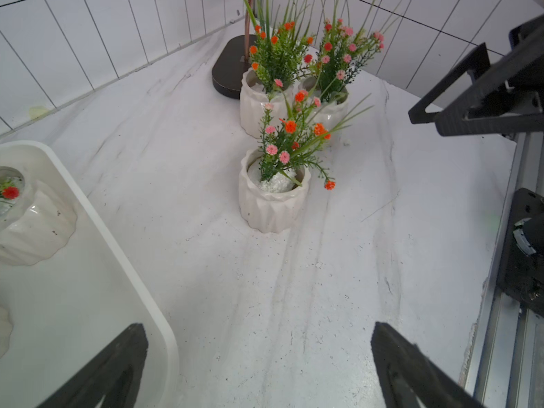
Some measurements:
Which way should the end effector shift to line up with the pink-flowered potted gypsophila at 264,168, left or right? right
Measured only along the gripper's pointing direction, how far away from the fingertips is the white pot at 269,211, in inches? 7.3 inches
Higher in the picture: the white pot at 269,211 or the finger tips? the white pot at 269,211
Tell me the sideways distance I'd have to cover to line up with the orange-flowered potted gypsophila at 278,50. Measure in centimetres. right 3.2 centimetres
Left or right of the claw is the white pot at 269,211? right
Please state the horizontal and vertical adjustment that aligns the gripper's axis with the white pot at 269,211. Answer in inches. right 0.7 inches and down 1.9 inches
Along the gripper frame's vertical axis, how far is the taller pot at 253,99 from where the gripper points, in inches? up 2.3 inches
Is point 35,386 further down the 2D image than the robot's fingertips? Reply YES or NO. YES
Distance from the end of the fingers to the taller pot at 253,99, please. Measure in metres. 0.332 metres
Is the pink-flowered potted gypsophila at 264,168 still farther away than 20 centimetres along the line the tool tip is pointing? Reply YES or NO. NO
